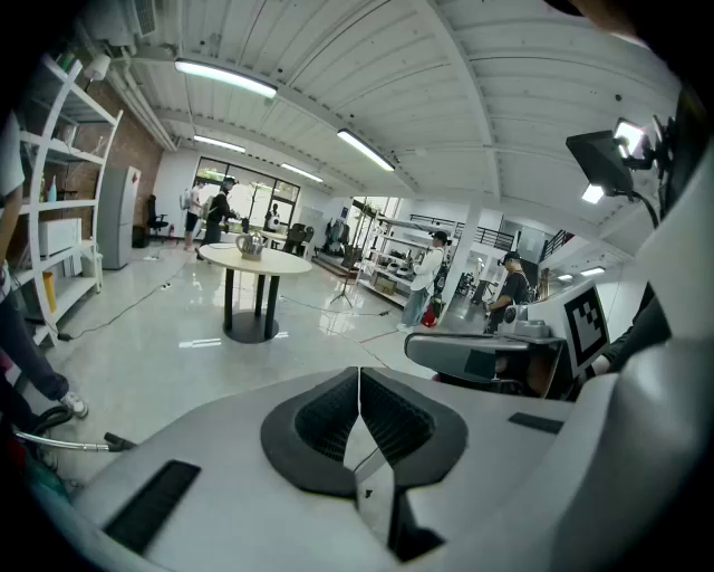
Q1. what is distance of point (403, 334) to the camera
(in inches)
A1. Estimated at 99.6in.

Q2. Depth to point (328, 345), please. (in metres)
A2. Somewhere near 1.747m.

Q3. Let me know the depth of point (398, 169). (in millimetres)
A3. It's roughly 3199mm from the lens.

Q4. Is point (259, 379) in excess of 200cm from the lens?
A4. nope

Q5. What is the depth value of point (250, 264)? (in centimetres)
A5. I'd estimate 109.8cm.

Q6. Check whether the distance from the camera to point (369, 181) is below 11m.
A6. yep

